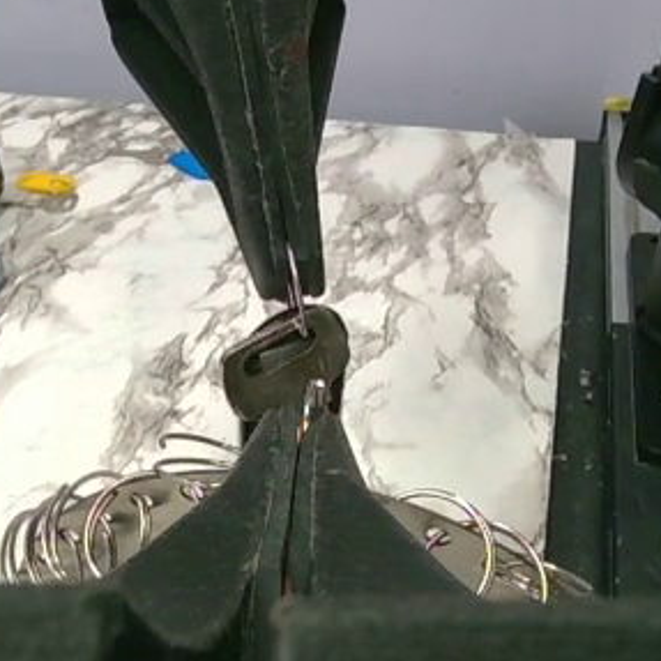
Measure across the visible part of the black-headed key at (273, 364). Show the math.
True size: about 2.3 cm
Edge pixels: (224, 372), (349, 354)
Size in the image = sqrt((349 - 224)^2 + (372 - 354)^2) = 126 px
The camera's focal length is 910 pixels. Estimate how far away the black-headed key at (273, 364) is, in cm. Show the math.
Distance = focal length * true size / size in the image = 910 * 2.3 / 126 = 16.6 cm
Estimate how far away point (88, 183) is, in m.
0.655
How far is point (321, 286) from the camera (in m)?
0.163
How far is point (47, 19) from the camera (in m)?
0.794
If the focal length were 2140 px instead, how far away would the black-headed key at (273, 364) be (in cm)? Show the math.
Distance = focal length * true size / size in the image = 2140 * 2.3 / 126 = 39.1 cm
